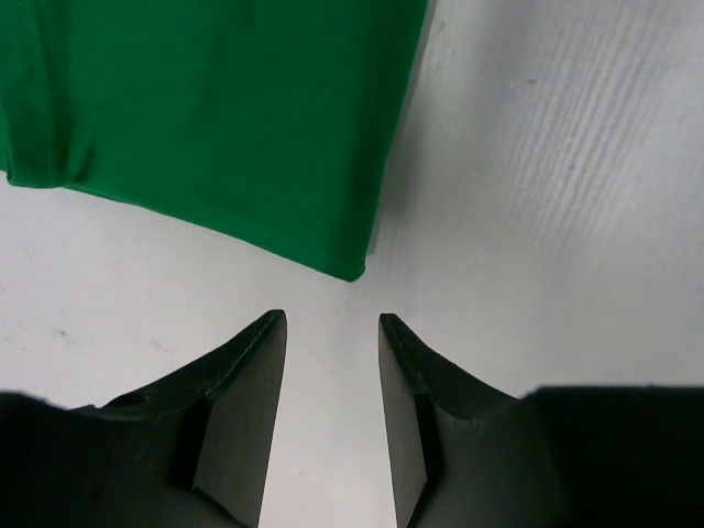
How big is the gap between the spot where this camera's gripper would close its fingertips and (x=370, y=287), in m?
0.07

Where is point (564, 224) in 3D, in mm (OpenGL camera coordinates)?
(91, 19, -178)

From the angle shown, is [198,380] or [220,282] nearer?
[198,380]

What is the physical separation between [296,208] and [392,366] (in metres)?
0.10

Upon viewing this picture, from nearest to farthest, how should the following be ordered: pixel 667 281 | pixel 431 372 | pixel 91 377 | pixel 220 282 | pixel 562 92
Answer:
pixel 431 372, pixel 562 92, pixel 667 281, pixel 220 282, pixel 91 377

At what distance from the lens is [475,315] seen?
0.678 ft

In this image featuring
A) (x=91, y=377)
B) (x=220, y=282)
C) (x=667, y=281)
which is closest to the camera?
(x=667, y=281)

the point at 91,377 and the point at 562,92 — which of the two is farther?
the point at 91,377

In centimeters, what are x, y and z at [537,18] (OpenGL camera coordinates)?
(6.7, 8.9, -14.9)

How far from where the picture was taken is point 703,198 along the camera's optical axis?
0.531 ft

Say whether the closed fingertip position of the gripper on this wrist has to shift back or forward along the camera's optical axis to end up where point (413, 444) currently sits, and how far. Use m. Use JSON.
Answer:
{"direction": "back", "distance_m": 0.071}

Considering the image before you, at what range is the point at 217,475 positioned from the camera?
0.233 feet

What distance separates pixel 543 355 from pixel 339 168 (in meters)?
0.13

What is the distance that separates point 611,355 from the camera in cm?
19.9

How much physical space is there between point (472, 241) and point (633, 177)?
0.214ft

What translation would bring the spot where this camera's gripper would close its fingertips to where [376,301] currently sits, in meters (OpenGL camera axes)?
(0.020, 0.001, -0.067)

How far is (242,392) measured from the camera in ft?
0.29

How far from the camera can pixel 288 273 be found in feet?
0.72

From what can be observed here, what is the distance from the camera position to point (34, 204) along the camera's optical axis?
0.784ft

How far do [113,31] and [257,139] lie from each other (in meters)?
0.07

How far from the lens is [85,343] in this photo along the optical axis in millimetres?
283

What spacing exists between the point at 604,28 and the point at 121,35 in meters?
0.18

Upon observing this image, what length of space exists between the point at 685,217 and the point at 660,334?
55 mm

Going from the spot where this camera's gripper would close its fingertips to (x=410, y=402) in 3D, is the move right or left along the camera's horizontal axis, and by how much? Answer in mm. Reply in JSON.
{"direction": "right", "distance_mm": 17}

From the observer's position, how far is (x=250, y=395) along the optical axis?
0.10 metres

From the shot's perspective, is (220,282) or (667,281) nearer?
(667,281)

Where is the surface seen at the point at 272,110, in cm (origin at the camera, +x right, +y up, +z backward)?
(-3.0, 6.5, -17.2)
